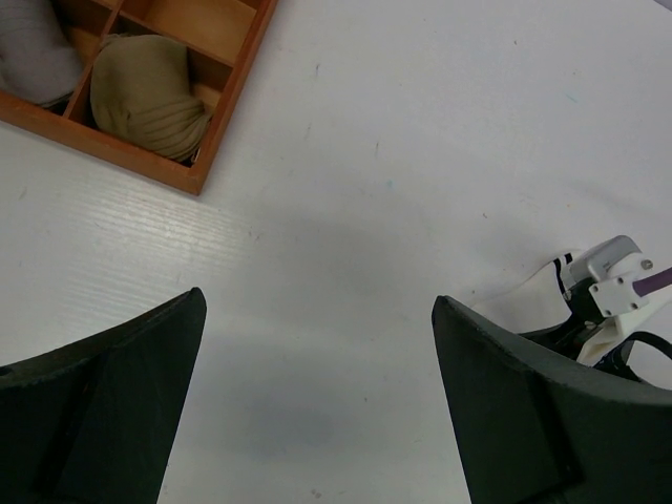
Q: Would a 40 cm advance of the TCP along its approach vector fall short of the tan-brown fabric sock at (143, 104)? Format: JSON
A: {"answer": false}
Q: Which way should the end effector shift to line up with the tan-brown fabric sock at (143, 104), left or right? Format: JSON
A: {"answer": "left"}
